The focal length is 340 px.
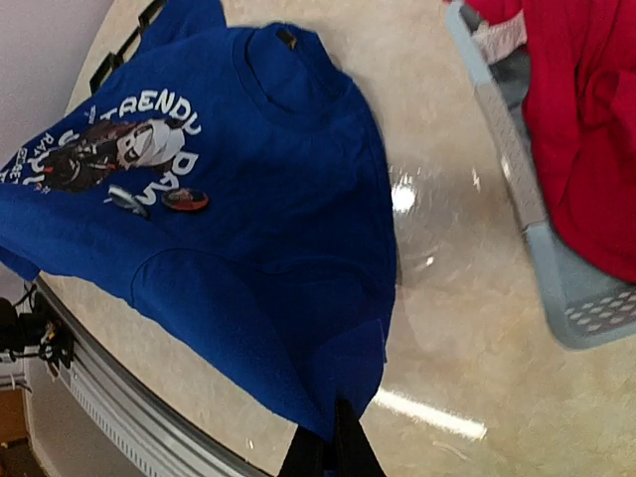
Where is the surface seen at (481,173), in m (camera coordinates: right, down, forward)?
(0.118, -0.047, 0.225)

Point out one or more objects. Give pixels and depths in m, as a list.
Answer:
- small round orange-and-dark brooch [186,200]: 0.278 m

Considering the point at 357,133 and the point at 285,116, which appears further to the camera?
the point at 285,116

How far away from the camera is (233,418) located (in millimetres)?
296

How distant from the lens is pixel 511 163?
0.144m

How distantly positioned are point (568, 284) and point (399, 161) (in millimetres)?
157

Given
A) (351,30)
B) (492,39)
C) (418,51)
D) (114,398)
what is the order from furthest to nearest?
(114,398)
(351,30)
(418,51)
(492,39)

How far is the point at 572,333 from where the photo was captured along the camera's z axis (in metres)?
0.126

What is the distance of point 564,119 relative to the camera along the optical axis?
0.566 ft

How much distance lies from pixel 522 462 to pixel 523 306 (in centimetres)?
12.6

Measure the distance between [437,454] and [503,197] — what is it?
0.202 metres

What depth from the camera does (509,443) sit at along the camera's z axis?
0.195 metres

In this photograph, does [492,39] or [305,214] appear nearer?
[492,39]

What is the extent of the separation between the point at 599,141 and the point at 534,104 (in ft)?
0.196

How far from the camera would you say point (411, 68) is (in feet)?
0.827

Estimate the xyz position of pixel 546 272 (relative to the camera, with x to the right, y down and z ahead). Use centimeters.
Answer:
(10.8, 1.6, 13.6)

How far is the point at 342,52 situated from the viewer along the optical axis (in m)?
0.280

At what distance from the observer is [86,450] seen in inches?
16.69
